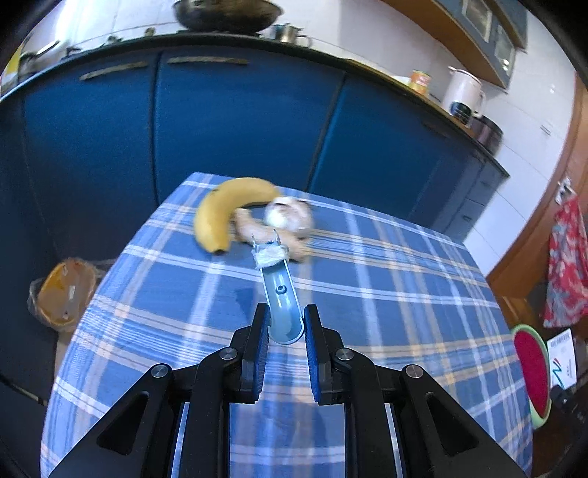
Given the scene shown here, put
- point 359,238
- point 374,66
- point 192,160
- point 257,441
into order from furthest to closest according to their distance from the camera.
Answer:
point 374,66 → point 192,160 → point 359,238 → point 257,441

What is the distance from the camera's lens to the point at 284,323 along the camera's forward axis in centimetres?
12.0

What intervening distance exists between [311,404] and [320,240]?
182 millimetres

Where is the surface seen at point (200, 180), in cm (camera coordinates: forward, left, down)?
(31.9, 13.7, -10.8)

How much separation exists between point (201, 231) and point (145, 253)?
0.064m

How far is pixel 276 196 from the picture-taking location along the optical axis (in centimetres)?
29.1

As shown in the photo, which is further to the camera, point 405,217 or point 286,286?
point 405,217

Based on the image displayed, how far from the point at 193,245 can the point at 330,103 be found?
0.426m

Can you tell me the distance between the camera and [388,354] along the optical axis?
6.90 inches

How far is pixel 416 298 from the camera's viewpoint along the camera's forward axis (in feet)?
0.767

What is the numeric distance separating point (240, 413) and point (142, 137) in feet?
1.602

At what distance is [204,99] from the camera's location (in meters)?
0.347

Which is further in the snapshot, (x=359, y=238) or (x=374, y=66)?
(x=374, y=66)

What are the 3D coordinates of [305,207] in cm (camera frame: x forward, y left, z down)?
(25.7, -1.9, -5.0)

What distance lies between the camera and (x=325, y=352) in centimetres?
7.7

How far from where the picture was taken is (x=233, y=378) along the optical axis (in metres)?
0.066

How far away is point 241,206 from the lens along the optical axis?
0.275m
